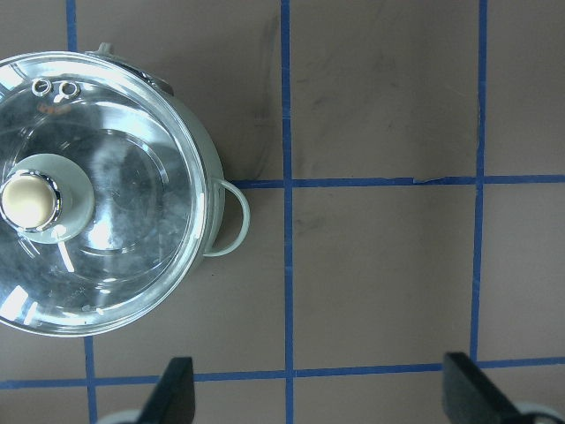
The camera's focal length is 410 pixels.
Give me the depth of pixel (x=259, y=262). Answer in mm. Tell me briefly. The depth is 497 mm.
What is the depth value of pixel (x=54, y=156)? Answer in mm. Tell me briefly. About 310 mm from the camera.
Distance from pixel (x=202, y=385) to pixel (x=259, y=262)? Answer in mm. Tell me briefly. Close to 171 mm.
Let me check the distance from pixel (x=54, y=156) to pixel (x=17, y=331). Answer in mm. Tell me briefly. About 298 mm.
